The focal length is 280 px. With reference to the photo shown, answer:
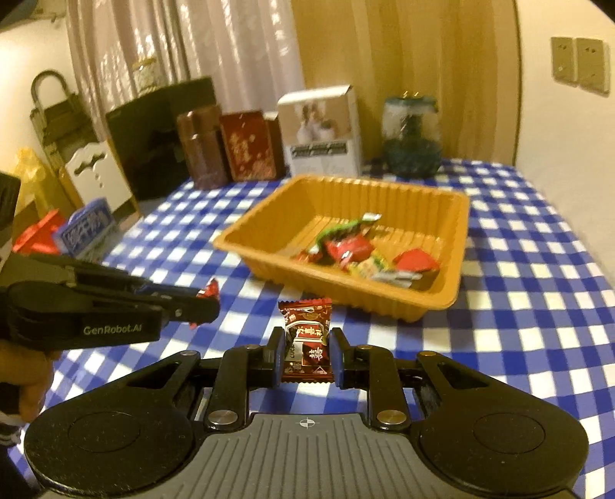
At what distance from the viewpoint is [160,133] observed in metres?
0.767

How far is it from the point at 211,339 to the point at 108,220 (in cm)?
83.6

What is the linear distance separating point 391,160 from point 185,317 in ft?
1.628

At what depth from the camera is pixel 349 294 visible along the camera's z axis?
28.8 centimetres

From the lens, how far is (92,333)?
0.330 ft

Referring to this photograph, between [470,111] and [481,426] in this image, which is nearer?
[481,426]

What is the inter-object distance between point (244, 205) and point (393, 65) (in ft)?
1.444

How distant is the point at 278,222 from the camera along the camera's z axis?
0.413 metres

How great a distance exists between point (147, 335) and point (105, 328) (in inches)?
1.03

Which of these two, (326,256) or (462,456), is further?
(326,256)

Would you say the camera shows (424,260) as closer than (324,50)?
Yes

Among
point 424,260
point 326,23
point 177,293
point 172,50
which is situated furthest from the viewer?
point 172,50

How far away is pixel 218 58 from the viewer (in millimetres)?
1226

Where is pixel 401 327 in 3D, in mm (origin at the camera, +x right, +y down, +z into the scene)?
(95, 62, 275)

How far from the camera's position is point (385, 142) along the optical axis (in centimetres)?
52.3

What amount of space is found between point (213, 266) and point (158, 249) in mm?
145

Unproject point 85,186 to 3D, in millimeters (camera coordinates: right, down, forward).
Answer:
(-1101, -394, 1075)

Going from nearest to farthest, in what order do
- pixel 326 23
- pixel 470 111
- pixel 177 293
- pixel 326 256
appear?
pixel 177 293
pixel 326 256
pixel 326 23
pixel 470 111

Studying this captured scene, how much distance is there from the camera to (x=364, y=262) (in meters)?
0.329

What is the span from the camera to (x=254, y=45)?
116.1 cm

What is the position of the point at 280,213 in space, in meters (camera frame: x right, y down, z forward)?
(-0.039, -0.077, 0.415)

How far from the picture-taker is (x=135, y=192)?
0.936 metres

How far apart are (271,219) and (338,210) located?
0.108m
